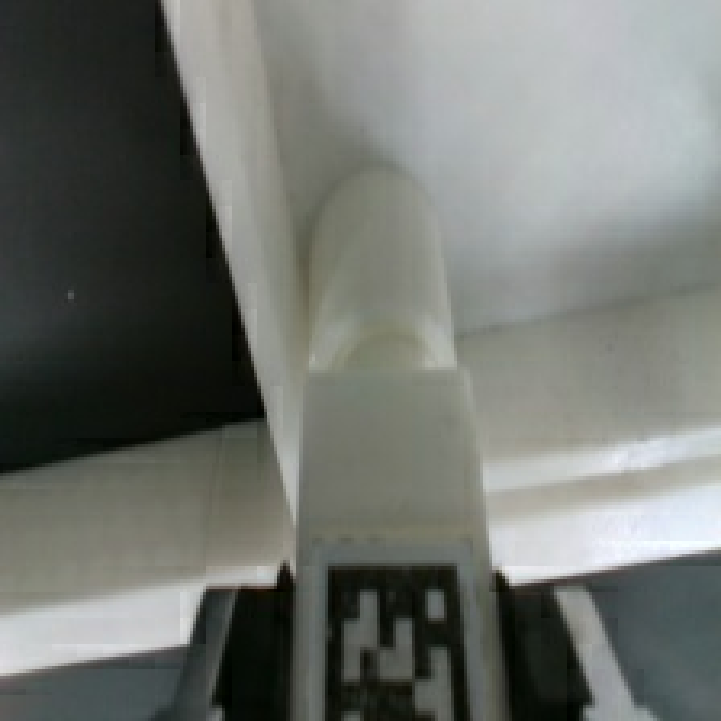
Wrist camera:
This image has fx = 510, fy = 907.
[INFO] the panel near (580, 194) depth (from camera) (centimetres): 12.9
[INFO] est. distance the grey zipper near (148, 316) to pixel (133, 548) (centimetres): No grey zipper in view.
